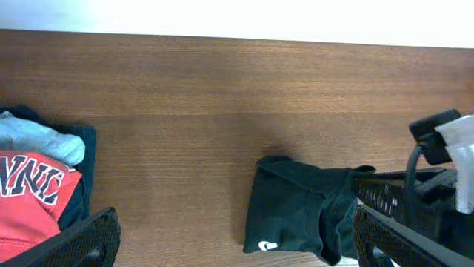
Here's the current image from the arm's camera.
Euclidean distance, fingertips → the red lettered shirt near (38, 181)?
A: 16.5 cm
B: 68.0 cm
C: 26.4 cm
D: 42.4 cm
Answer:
C: 26.4 cm
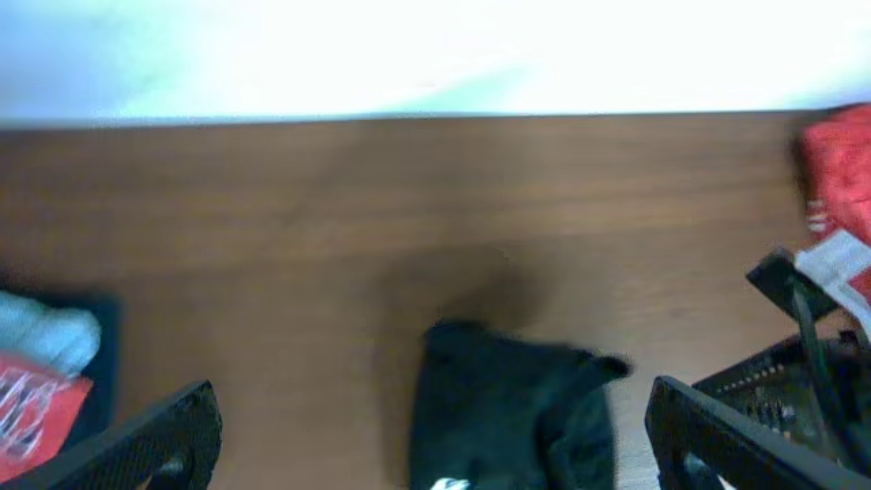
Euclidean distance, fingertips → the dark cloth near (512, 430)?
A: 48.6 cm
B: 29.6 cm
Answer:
B: 29.6 cm
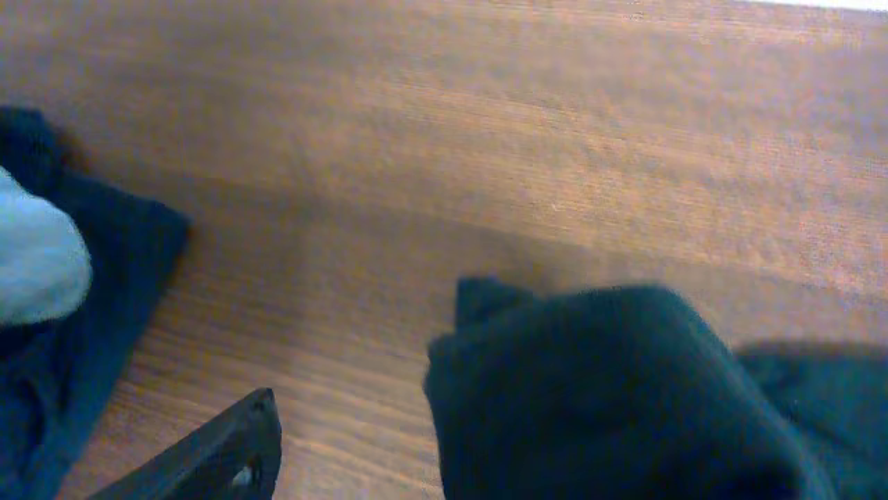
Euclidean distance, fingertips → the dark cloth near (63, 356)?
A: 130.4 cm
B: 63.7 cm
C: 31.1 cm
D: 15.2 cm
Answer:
D: 15.2 cm
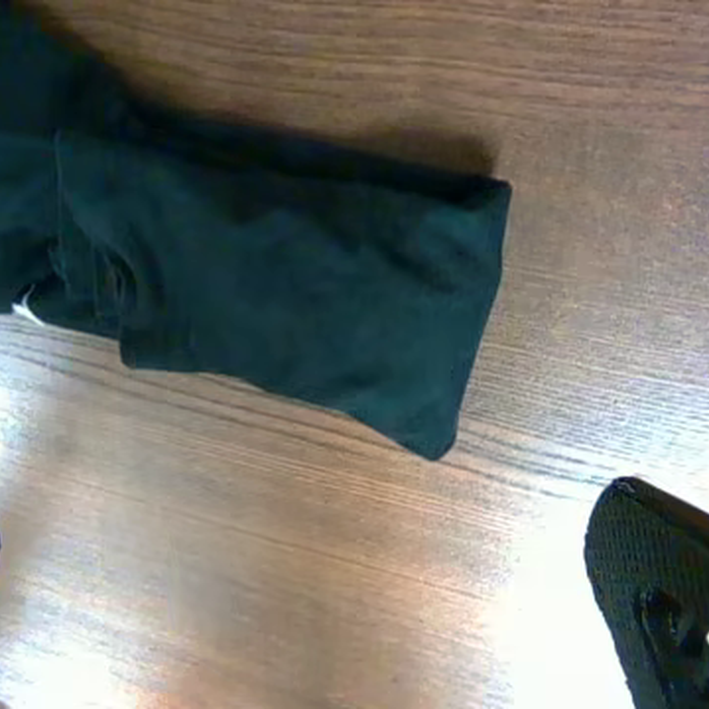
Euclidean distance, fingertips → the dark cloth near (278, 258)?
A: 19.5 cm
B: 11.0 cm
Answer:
A: 19.5 cm
